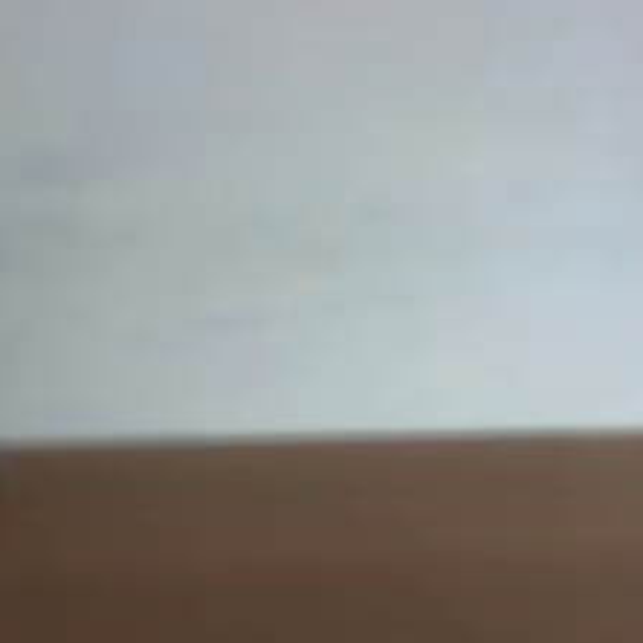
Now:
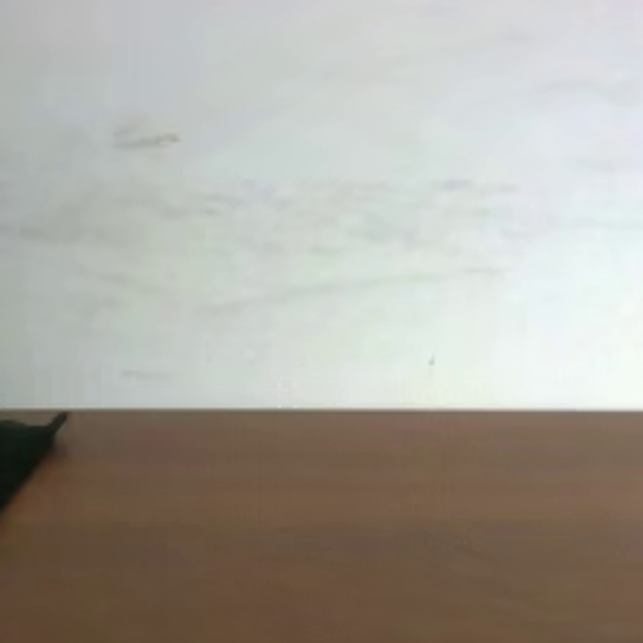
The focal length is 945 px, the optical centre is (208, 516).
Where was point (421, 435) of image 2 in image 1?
[355, 463]
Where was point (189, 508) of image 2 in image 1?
[118, 549]
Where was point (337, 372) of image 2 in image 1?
[268, 399]
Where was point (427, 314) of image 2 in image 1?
[357, 339]
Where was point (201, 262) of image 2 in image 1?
[125, 291]
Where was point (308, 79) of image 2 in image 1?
[228, 104]
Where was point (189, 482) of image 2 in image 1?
[118, 520]
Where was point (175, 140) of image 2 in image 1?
[93, 167]
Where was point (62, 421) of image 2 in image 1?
out of view
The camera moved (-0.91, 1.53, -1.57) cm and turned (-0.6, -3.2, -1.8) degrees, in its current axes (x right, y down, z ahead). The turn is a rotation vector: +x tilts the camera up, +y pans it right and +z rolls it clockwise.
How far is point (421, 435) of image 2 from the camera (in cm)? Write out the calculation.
Same point in image 1: (355, 463)
Lens distortion: small
Corrected for the turn = (355, 463) rotated by (0.6, 3.2, 1.8) degrees = (411, 458)
Disparity in y = 458 - 435 = 23 px
Pixels from centre = 458 - 516 = -58 px
Depth = (focal length · move down - pixels from centre · move ahead) / disparity = (945 · 1.53 - (-58) · (-1.57)) / 23 = (1445.85 - 91.06) / 23 = 1354.79 / 23 = 58.9 cm
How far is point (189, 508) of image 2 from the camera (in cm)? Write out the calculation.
Same point in image 1: (118, 549)
Lens distortion: small
Corrected for the turn = (118, 549) rotated by (0.6, 3.2, 1.8) degrees = (170, 537)
Disparity in y = 537 - 508 = 29 px
Pixels from centre = 537 - 516 = 21 px
Depth = (focal length · move down - pixels from centre · move ahead) / disparity = (945 · 1.53 - 21 · (-1.57)) / 29 = (1445.85 - (-32.97)) / 29 = 1478.82 / 29 = 51.0 cm
